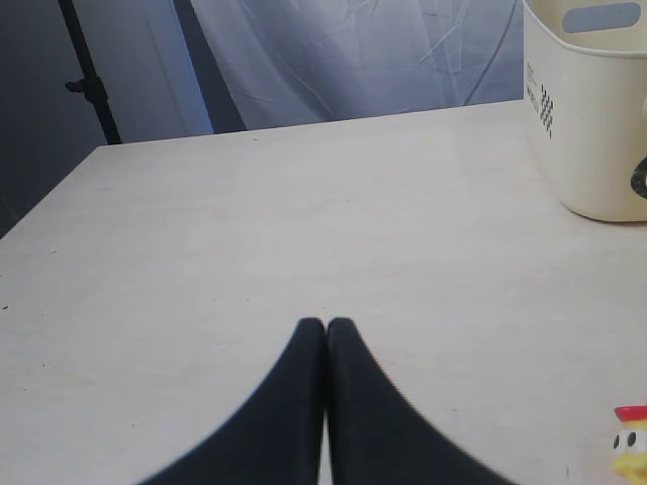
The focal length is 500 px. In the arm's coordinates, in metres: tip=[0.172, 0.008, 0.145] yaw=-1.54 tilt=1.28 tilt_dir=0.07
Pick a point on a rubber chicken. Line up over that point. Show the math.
Rubber chicken: pixel (630, 444)
Going straight down, the gripper lands: below the image
Error right in the image ≈ 0.139 m
Error up in the image ≈ 0.063 m
Image right, in the arm's axes = (cos(yaw), sin(yaw)) = (cos(-1.54), sin(-1.54)) = (0.031, -1.000)
Image up, in the arm's axes = (-sin(yaw), cos(yaw)) = (1.000, 0.031)
Move = error right * image right + error up * image up = 0.139 * (0.031, -1.000) + 0.063 * (1.000, 0.031) = (0.067, -0.137) m
Goal = tip + move = (0.172, 0.008) + (0.067, -0.137) = (0.239, -0.129) m
Distance to move = sqrt(0.067^2 + (-0.137)^2) = 0.153 m
Lined up before moving (within 0.02 m)? 0.153 >= 0.02, so no
